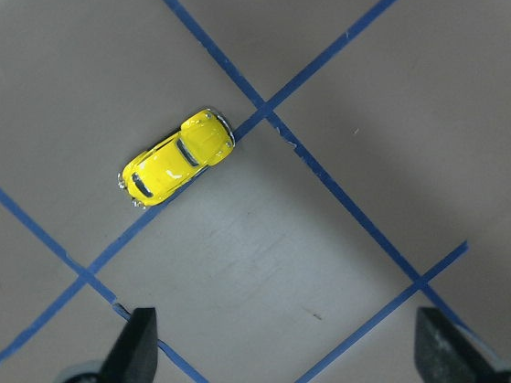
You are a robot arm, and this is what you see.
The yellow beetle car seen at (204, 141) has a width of 1.6in.
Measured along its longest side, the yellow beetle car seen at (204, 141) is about 4.3in.
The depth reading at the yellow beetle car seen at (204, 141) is 14.7in.
